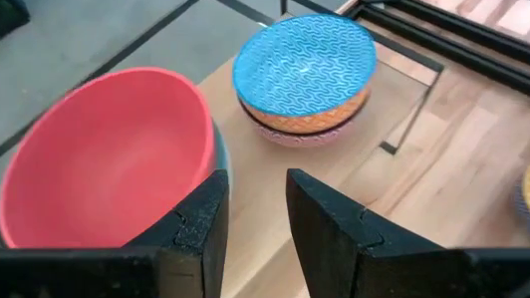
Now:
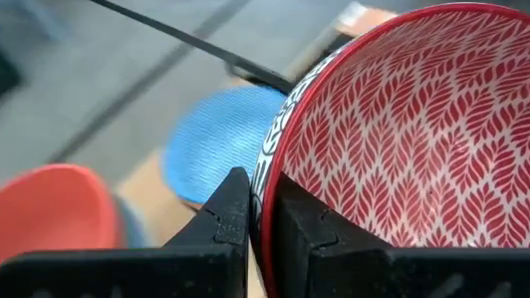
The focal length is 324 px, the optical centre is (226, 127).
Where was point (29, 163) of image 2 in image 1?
[34, 100]
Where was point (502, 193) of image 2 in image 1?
out of view
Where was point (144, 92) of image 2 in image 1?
[153, 37]
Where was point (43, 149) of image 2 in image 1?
[48, 87]
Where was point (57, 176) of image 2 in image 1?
[137, 78]
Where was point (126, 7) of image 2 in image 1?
out of view
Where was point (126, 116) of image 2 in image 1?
[133, 60]
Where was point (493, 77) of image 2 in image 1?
out of view
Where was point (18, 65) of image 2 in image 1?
out of view
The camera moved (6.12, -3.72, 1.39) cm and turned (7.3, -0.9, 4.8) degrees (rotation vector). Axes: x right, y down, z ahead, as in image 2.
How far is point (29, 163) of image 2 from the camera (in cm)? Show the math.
In image 1: (34, 100)
Lens distortion: small
Corrected for the turn = (34, 100) rotated by (-7.3, 0.9, -4.8) degrees = (41, 157)
Disparity in x = 41 - 29 = 12 px
Pixels from centre = 41 - 226 = -185 px
Depth = (focal length * move right - pixels from centre * move ahead) / disparity = (324 * 6.12 - (-185) * 1.39) / 12 = (1982.88 - (-257.15)) / 12 = 2240.03 / 12 = 186.7 cm
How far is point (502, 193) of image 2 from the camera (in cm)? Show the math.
In image 1: out of view, so can't triangulate
Estimated depth ≈ 13.4 cm
